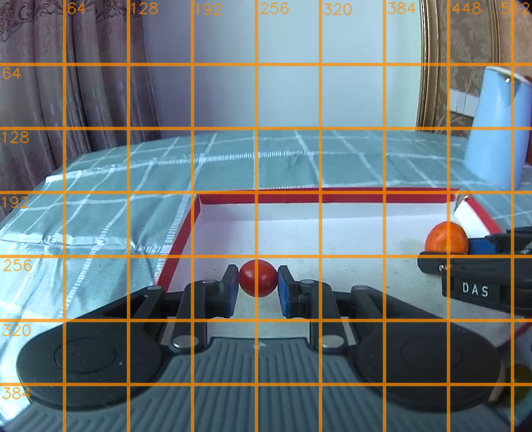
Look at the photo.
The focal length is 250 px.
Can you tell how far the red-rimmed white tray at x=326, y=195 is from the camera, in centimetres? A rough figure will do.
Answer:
25
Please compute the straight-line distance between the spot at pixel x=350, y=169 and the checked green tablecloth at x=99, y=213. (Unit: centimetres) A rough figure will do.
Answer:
37
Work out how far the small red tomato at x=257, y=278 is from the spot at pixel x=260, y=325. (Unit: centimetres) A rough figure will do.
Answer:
5
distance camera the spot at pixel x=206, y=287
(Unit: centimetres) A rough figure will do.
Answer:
10
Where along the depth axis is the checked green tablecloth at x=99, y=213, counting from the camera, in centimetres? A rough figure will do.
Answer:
29
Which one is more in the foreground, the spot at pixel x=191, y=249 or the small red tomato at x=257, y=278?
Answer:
small red tomato at x=257, y=278
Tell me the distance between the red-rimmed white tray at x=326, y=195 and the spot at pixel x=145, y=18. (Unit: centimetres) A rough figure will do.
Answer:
124
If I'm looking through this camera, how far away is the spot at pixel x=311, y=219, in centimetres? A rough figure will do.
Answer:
25
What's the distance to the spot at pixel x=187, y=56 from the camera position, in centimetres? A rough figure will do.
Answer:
94
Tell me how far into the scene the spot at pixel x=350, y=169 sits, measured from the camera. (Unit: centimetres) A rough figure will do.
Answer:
35
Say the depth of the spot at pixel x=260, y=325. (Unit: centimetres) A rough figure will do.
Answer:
16
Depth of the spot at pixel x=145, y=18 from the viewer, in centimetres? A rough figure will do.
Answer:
83
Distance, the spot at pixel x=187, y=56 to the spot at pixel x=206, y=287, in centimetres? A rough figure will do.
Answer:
115
